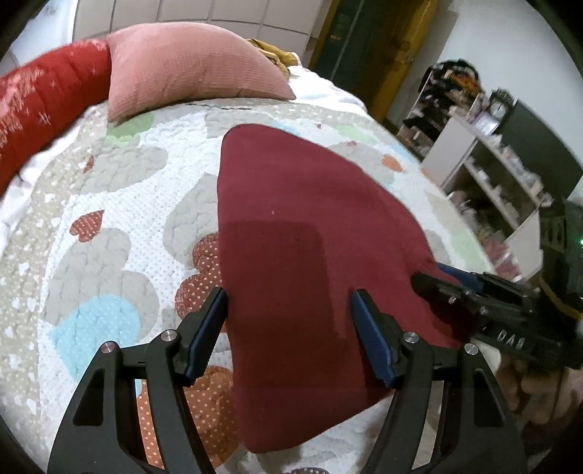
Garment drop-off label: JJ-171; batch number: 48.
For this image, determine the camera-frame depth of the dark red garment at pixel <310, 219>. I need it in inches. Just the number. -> 6
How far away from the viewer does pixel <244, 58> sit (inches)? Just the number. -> 13
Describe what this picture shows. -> A black gripper is at a piece of dark red fabric above a bed with a heart-patterned quilt, with a pink cushion at the back and a cluttered shelf to the right.
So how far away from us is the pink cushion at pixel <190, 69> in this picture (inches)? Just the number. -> 11
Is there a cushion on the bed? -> Yes, there is a cushion on the bed.
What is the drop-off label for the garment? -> The drop-off label for the garment is JJ-171.
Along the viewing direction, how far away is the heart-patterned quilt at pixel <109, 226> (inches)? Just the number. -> 6
